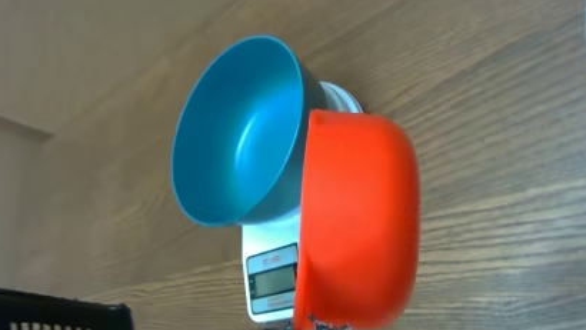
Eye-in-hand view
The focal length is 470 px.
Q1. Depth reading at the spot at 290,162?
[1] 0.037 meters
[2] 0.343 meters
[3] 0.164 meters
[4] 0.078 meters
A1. [2] 0.343 meters

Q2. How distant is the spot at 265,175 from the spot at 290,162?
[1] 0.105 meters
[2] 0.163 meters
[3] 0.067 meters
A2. [1] 0.105 meters

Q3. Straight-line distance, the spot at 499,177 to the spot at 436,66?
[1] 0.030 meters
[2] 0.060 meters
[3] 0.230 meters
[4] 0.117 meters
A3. [4] 0.117 meters

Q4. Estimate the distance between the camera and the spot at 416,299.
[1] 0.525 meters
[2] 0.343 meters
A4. [2] 0.343 meters

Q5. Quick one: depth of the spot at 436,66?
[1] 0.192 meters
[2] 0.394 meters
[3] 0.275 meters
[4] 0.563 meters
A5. [2] 0.394 meters

